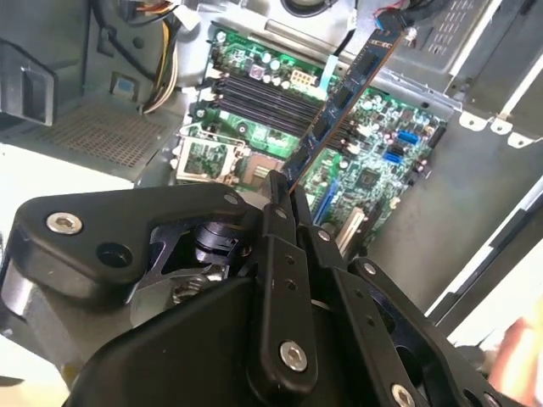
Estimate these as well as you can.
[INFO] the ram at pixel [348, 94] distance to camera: 5.4 inches.
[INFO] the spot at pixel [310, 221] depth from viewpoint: 5.2 inches.
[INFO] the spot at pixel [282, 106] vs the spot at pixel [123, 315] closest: The spot at pixel [123, 315].
